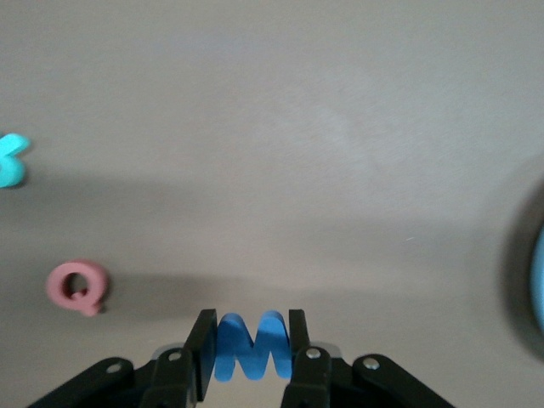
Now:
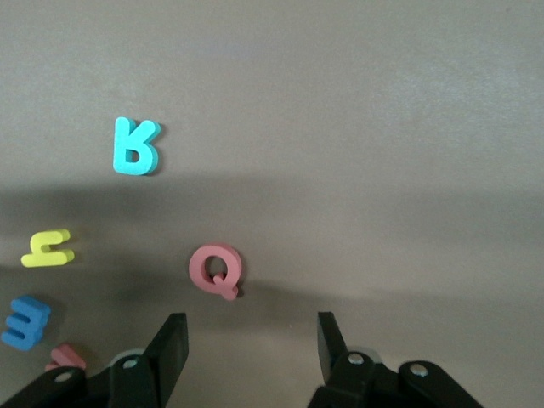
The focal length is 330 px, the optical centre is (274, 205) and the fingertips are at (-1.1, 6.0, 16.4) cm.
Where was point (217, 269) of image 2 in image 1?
[80, 286]
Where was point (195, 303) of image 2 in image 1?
[51, 319]
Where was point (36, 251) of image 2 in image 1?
out of view
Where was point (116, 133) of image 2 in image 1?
out of view
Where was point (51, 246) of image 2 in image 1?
out of view
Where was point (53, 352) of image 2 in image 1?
out of view
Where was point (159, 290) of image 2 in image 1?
[9, 307]
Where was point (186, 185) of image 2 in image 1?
[53, 200]
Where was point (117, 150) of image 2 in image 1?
out of view
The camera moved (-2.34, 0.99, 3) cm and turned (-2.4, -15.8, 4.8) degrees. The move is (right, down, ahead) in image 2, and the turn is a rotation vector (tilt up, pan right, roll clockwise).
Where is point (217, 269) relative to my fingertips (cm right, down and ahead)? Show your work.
Match in image 1: (80, 286)
Lens distortion: small, but the parallax is too slight for a reliable depth
Estimated depth ≈ 21.4 cm
Right of the camera = (x - centre x) × depth / focal length = (217 - 274) × 21.4 / 330 = -3.7 cm
Down from the camera = (y - centre y) × depth / focal length = (269 - 205) × 21.4 / 330 = 4.2 cm
From the fingertips = (right, down, depth) - fingertips = (-3.7, 4.2, 21.4) - (-1.1, 6.0, 16.4) = (-2.6, -1.8, 5.0) cm
Between the fingers? no
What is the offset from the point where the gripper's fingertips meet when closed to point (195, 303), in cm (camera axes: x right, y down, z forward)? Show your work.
Match in image 1: (51, 319)
Lens distortion: small, but the parallax is too slight for a reliable depth
Estimated depth ≈ 21.9 cm
Right of the camera = (x - centre x) × depth / focal length = (195 - 274) × 21.9 / 330 = -5.2 cm
Down from the camera = (y - centre y) × depth / focal length = (303 - 205) × 21.9 / 330 = 6.5 cm
From the fingertips = (right, down, depth) - fingertips = (-5.2, 6.5, 21.9) - (-1.1, 6.0, 16.4) = (-4.1, 0.5, 5.5) cm
Between the fingers? no
